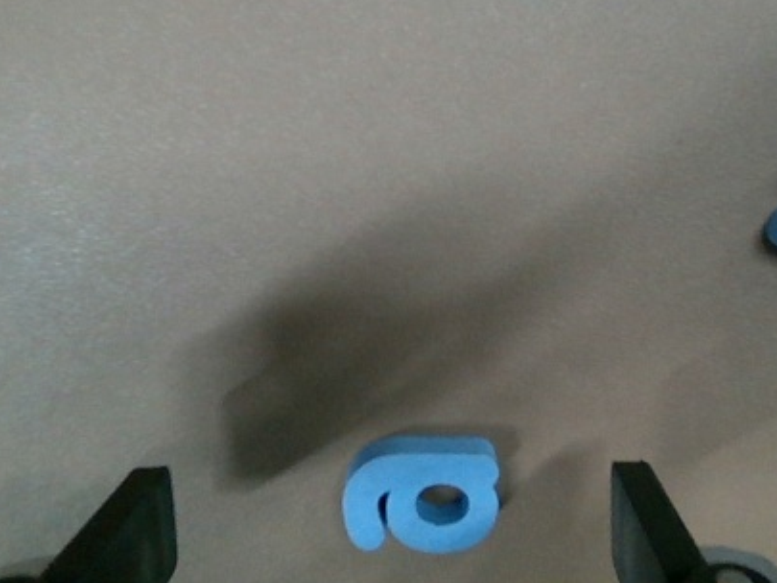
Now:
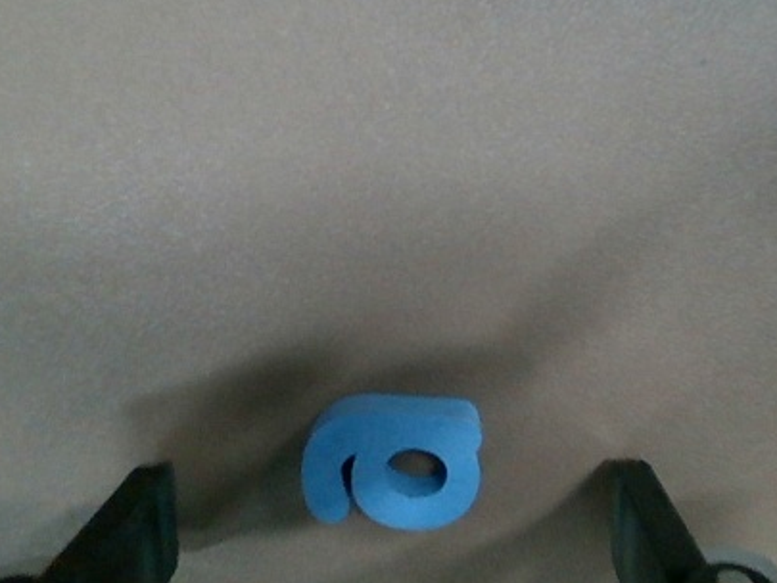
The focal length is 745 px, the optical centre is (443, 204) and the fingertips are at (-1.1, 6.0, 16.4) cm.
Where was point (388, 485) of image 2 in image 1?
[418, 516]
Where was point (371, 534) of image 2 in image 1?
[402, 555]
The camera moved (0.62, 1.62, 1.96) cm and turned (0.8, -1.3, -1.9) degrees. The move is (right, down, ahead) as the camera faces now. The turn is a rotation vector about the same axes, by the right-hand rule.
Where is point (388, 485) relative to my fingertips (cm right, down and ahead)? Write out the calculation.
Match in image 1: (418, 516)
Lens distortion: small
Corrected for the turn = (418, 516) rotated by (-0.8, 1.3, 1.9) degrees = (424, 527)
Parallax in y = 527 - 485 = 42 px
Pixels from centre = 527 - 204 = 323 px
Depth = (focal length · move down - pixels from centre · move ahead) / parallax = (745 · 1.62 - 323 · 1.96) / 42 = (1206.9 - 633.08) / 42 = 573.82 / 42 = 13.7 cm
Right of the camera = (x - centre x) · depth / focal length = (388 - 443) · 13.7 / 745 = -1.0 cm
Down from the camera = (y - centre y) · depth / focal length = (485 - 204) · 13.7 / 745 = 5.2 cm
From the fingertips = (right, down, depth) - fingertips = (-1.0, 5.2, 13.7) - (-1.1, 6.0, 16.4) = (0.1, -0.8, -2.7) cm
Between the fingers? maybe
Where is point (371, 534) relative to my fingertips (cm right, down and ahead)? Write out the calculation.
Match in image 1: (402, 555)
Lens distortion: small
Corrected for the turn = (402, 555) rotated by (-0.8, 1.3, 1.9) degrees = (407, 566)
Parallax in x = 407 - 371 = 36 px
Pixels from centre = 407 - 443 = -36 px
Depth = (focal length · move right - pixels from centre · move ahead) / parallax = (745 · 0.62 - (-36) · 1.96) / 36 = (461.9 - (-70.56)) / 36 = 532.46 / 36 = 14.8 cm
Right of the camera = (x - centre x) · depth / focal length = (371 - 443) · 14.8 / 745 = -1.4 cm
Down from the camera = (y - centre y) · depth / focal length = (534 - 204) · 14.8 / 745 = 6.6 cm
From the fingertips = (right, down, depth) - fingertips = (-1.4, 6.6, 14.8) - (-1.1, 6.0, 16.4) = (-0.3, 0.6, -1.6) cm
Between the fingers? yes
